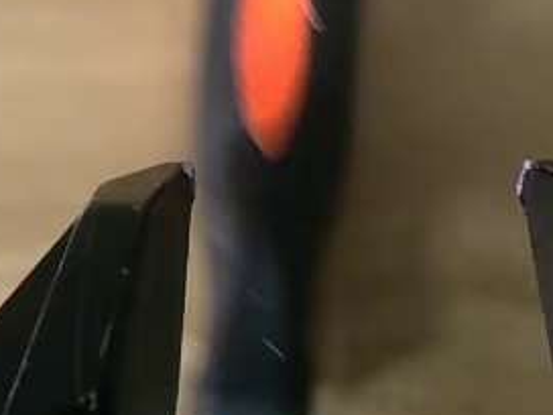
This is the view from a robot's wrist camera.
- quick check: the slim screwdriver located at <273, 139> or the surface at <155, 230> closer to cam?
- The surface at <155, 230>
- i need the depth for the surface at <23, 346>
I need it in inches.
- 2.8 in
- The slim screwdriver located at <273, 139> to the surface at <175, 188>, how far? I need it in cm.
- 2.8 cm
